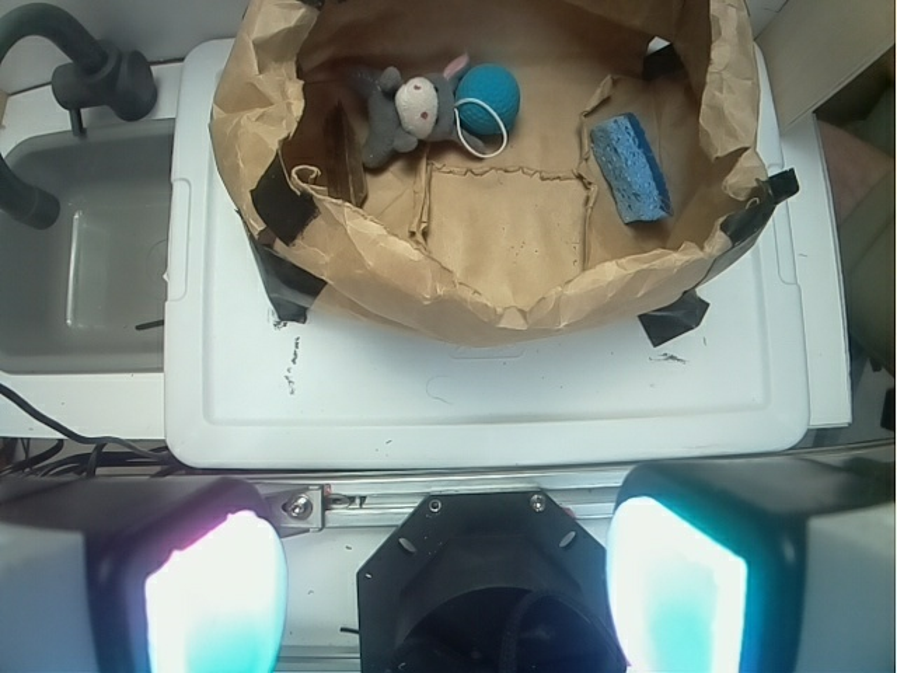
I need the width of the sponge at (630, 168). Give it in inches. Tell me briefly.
The breadth of the sponge at (630, 168) is about 1.2 in.

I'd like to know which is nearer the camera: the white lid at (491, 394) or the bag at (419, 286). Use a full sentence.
In the depth comparison of the white lid at (491, 394) and the bag at (419, 286), the closer one is the bag.

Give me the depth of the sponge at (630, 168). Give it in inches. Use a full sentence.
Seen from the camera, the sponge at (630, 168) lies at a depth of 10.7 in.

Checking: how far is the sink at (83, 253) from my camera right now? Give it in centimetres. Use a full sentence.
Looking through the camera, the sink at (83, 253) is about 35.0 cm away.

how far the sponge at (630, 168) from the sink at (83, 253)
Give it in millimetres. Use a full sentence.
distance from the sponge at (630, 168) to the sink at (83, 253) is roughly 403 mm

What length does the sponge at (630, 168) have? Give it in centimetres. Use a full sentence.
The overall length of the sponge at (630, 168) works out to 6.7 cm.

